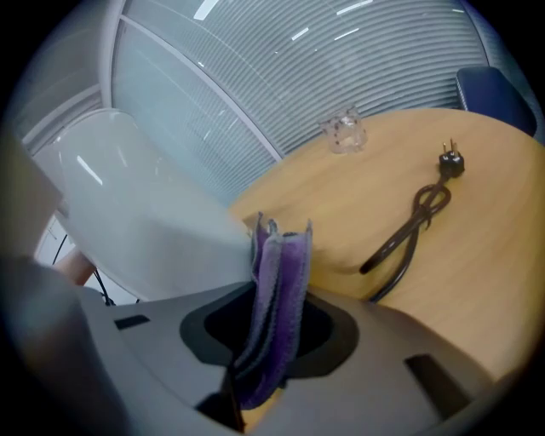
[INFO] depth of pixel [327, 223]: 6 in
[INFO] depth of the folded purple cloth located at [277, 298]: 3 in
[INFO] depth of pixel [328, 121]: 8 in
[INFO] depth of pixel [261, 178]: 24 in
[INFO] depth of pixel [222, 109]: 19 in
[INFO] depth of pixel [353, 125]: 7 in
